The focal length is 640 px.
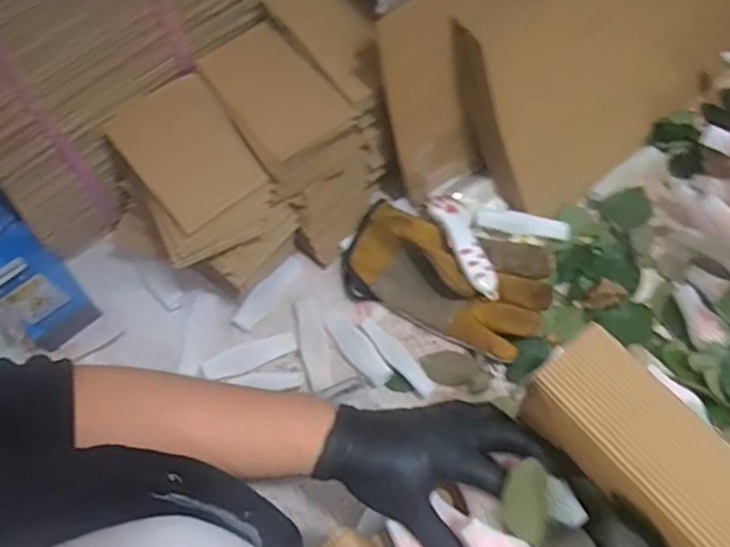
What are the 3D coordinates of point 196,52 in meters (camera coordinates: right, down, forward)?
(-0.154, -0.202, 0.586)

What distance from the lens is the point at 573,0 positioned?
2.082 ft

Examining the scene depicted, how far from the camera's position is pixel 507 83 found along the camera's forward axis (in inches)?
26.17

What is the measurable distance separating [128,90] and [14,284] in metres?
0.193

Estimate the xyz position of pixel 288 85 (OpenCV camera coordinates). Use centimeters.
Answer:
(-6.6, -16.3, 55.6)

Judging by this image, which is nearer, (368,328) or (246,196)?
(246,196)

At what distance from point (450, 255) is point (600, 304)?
0.147 meters

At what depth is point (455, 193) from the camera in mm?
641

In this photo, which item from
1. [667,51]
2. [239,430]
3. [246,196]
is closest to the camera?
[239,430]

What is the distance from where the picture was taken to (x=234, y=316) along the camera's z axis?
0.623 metres

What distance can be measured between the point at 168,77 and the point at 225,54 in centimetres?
5.6

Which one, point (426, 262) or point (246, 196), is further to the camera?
point (426, 262)

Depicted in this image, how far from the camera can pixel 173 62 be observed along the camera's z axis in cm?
57.4

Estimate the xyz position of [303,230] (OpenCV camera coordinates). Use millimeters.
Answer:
(-57, -40, 600)

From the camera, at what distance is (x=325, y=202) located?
0.600 m

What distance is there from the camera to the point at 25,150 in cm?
52.9

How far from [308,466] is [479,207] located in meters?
0.345

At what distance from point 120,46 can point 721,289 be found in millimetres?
555

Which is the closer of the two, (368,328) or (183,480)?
(183,480)

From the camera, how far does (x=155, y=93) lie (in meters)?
0.578

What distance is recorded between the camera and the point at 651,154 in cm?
66.6

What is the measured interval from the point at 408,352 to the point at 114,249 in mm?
316

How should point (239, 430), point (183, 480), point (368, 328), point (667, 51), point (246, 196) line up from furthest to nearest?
1. point (667, 51)
2. point (368, 328)
3. point (246, 196)
4. point (239, 430)
5. point (183, 480)
